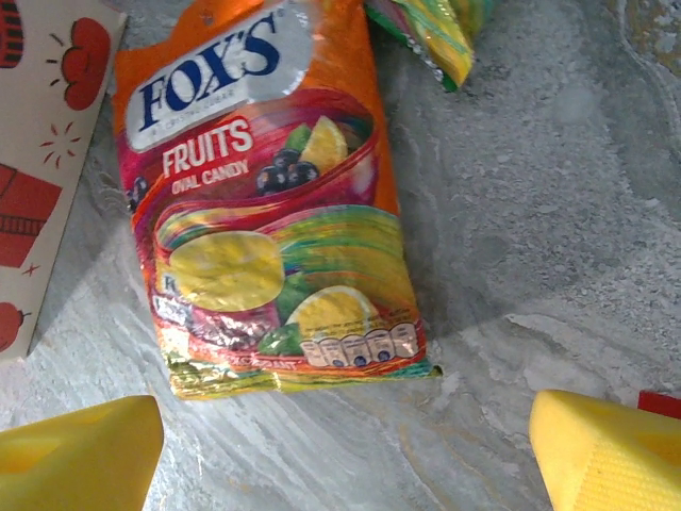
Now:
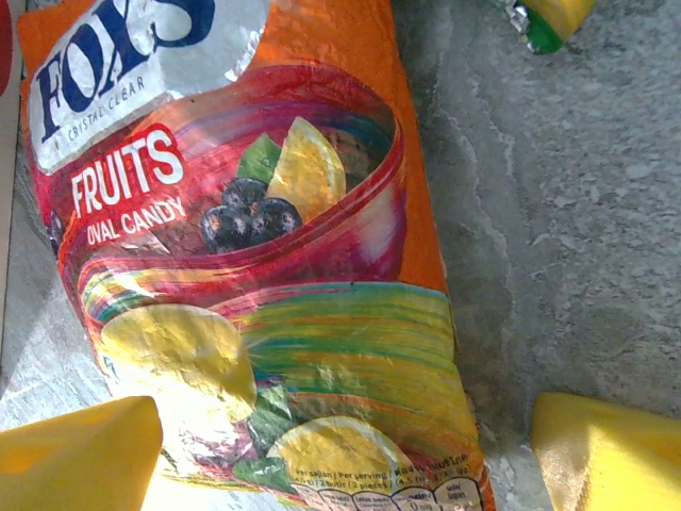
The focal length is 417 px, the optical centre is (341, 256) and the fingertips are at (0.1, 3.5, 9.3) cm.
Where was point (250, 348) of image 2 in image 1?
[282, 251]
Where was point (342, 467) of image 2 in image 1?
[335, 320]
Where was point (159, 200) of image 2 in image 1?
[232, 162]
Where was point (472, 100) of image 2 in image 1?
[417, 119]
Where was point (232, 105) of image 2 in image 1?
[286, 108]
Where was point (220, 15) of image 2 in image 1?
[282, 61]
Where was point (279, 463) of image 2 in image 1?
[294, 327]
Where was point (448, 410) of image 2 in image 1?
[399, 281]
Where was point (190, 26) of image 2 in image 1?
[266, 65]
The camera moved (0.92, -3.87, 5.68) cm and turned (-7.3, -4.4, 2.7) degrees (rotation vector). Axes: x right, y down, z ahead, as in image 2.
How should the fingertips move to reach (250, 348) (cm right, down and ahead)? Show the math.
In image 1: (282, 251)
Lens distortion: small
With the camera's turn undone = (282, 251) rotated by (7.3, 4.4, -2.7) degrees = (313, 200)
Shift in y = 200 - 348 = -148 px
Pixels from centre = 200 - 256 = -56 px
Depth = (focal length * move down - pixels from centre * move ahead) / shift = (417 * (-3.87) - (-56) * 5.68) / (-148) = (-1613.79 - (-318.08)) / (-148) = -1295.71 / (-148) = 8.8 cm
Right of the camera = (x - centre x) * depth / focal length = (250 - 341) * 8.8 / 417 = -1.9 cm
Down from the camera = (y - centre y) * depth / focal length = (348 - 256) * 8.8 / 417 = 1.9 cm
From the fingertips = (right, down, depth) - fingertips = (-1.9, 1.9, 8.8) - (0.1, 3.5, 9.3) = (-2.0, -1.6, -0.5) cm
Would the fingertips close on that exact spot? maybe
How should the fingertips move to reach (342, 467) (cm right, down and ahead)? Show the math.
In image 1: (335, 320)
Lens distortion: small
With the camera's turn undone = (335, 320) rotated by (7.3, 4.4, -2.7) degrees = (369, 266)
Shift in y = 266 - 467 = -201 px
Pixels from centre = 266 - 256 = 10 px
Depth = (focal length * move down - pixels from centre * move ahead) / shift = (417 * (-3.87) - 10 * 5.68) / (-201) = (-1613.79 - 56.8) / (-201) = -1670.59 / (-201) = 8.3 cm
Right of the camera = (x - centre x) * depth / focal length = (342 - 341) * 8.3 / 417 = 0.0 cm
Down from the camera = (y - centre y) * depth / focal length = (467 - 256) * 8.3 / 417 = 4.2 cm
From the fingertips = (right, down, depth) - fingertips = (0.0, 4.2, 8.3) - (0.1, 3.5, 9.3) = (-0.1, 0.7, -1.0) cm
Would the fingertips close on that exact spot? yes
